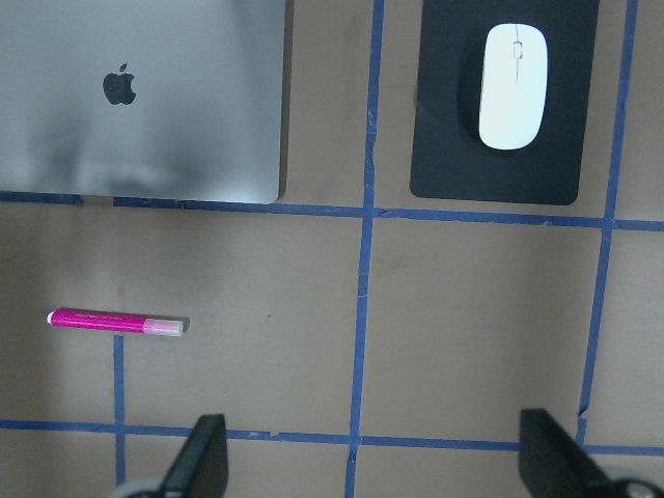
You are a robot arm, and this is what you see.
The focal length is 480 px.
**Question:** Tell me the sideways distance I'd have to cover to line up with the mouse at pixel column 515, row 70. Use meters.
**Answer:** 0.151 m to the right

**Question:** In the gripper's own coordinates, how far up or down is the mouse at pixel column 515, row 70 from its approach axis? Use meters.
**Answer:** 0.188 m up

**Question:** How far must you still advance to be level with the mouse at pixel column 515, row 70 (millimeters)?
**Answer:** around 300 mm

